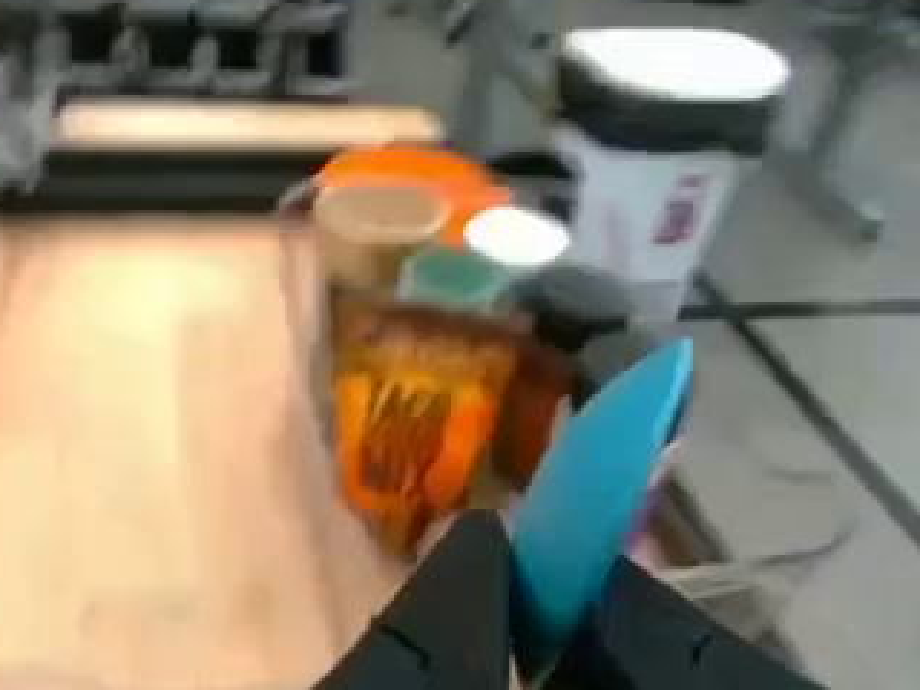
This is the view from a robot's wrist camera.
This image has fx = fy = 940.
1. After releasing the teal utensil seen at (x=593, y=484), which way in the camera image should the wrist move to get to the orange-brown packet seen at (x=426, y=357), left or right?
left
2. If a loop walks image rows from top to bottom, which of the teal utensil seen at (x=593, y=484) or the orange-brown packet seen at (x=426, y=357) does it hit last?
the teal utensil
3. Does nudging the teal utensil seen at (x=593, y=484) on its right side, as the camera sees it, move it closer or farther, relative to the orange-brown packet seen at (x=426, y=357)?
closer
4. If a second camera were placed far out along the first camera's view direction, facing back at it, which object would it see as more distant, the orange-brown packet seen at (x=426, y=357) or the teal utensil seen at (x=593, y=484)?
the teal utensil
5. If the image is revealed gradually from the bottom up, which of the teal utensil seen at (x=593, y=484) or the orange-brown packet seen at (x=426, y=357) appears last?
the orange-brown packet
